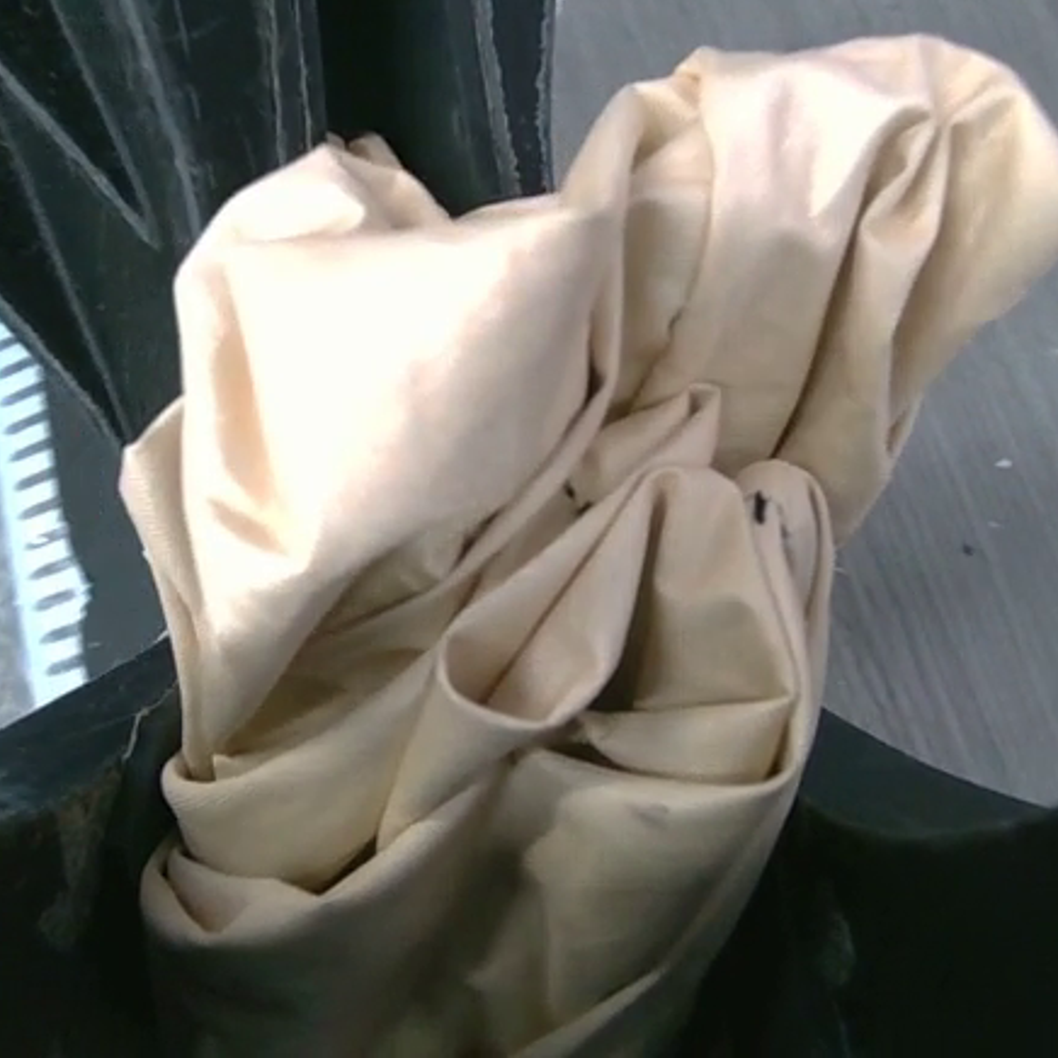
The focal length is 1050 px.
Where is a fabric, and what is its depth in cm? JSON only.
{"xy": [508, 474], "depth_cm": 6.8}
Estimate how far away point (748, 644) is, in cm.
7.1
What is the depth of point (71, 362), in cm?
10.2
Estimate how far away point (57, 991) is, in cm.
6.4
